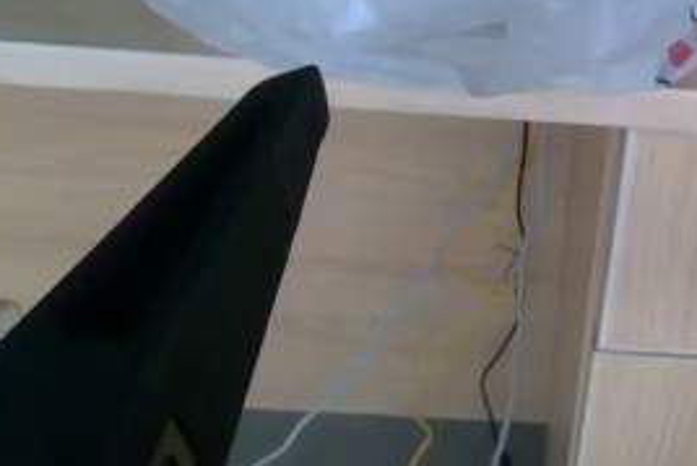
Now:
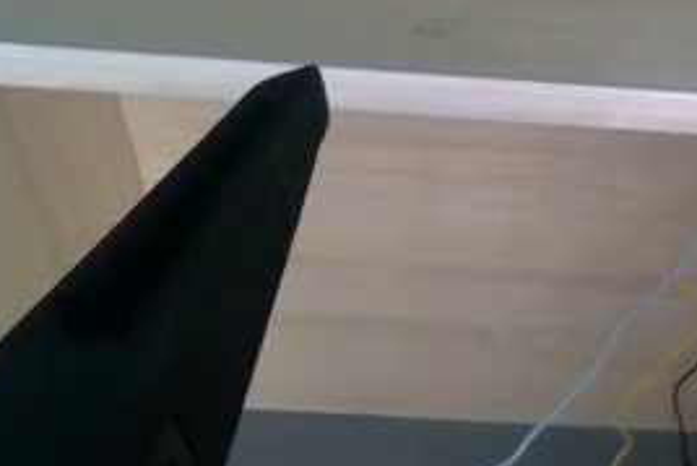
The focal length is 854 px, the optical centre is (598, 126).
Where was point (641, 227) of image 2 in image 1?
[415, 212]
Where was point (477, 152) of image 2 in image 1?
hidden
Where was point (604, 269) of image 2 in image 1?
[389, 254]
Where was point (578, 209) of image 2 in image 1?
[350, 193]
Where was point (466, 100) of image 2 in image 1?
out of view
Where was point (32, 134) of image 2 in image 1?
out of view
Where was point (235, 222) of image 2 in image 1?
on the gripper
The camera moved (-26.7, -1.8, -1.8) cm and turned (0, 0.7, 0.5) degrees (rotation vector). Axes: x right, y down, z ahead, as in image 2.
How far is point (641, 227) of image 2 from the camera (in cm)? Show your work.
Same point in image 1: (415, 212)
Lens distortion: small
With the camera's turn undone = (415, 212) rotated by (0, -0.7, -0.5) degrees = (405, 214)
Parallax in x = 405 - 641 = -236 px
Pixels from centre = 405 - 598 = -193 px
Depth = (focal length * move right - pixels from centre * move ahead) / parallax = (854 * (-26.7) - (-193) * (-1.8)) / (-236) = (-22801.8 - 347.4) / (-236) = -23149.2 / (-236) = 98.1 cm
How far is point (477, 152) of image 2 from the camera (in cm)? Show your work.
Same point in image 1: hidden, so can't triangulate
Depth by eye ~ 92.8 cm
